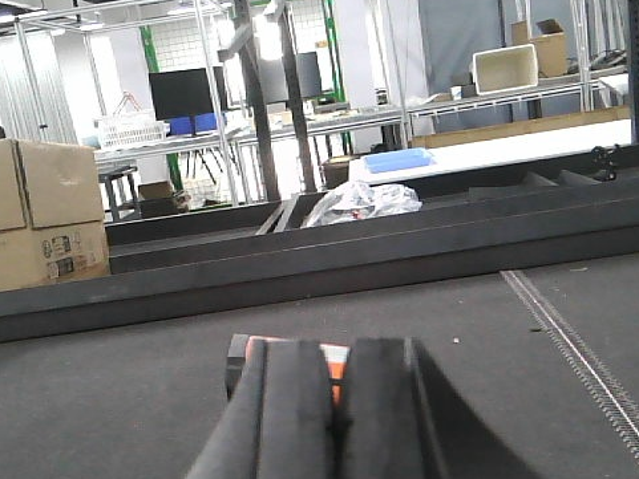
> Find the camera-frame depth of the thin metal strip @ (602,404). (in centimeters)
56.8 cm from the camera.
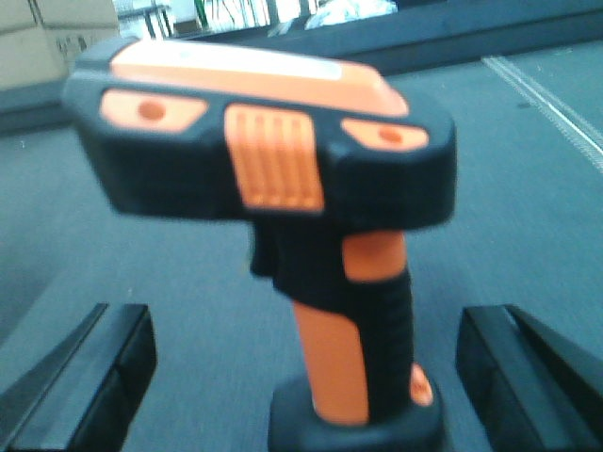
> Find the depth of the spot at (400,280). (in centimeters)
15.4 cm from the camera.
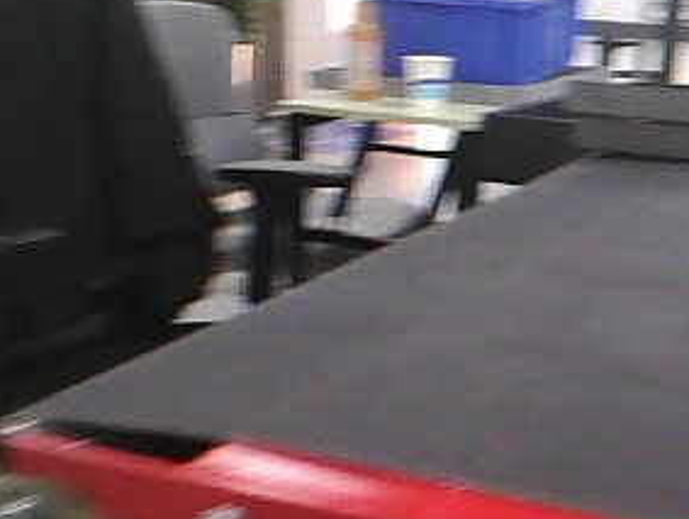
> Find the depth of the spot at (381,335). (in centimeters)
74.9 cm from the camera.
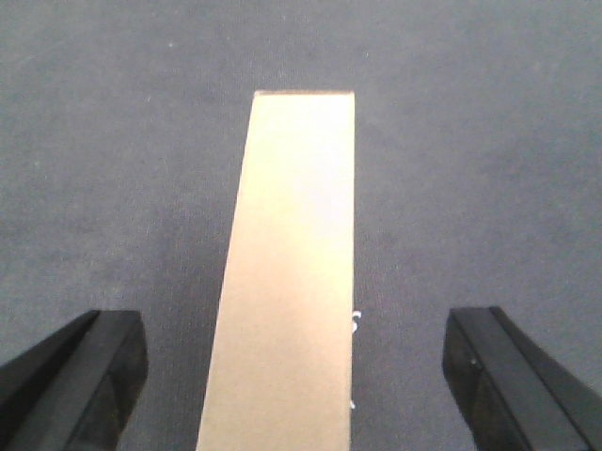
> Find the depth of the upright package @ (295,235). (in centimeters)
20.9 cm from the camera.
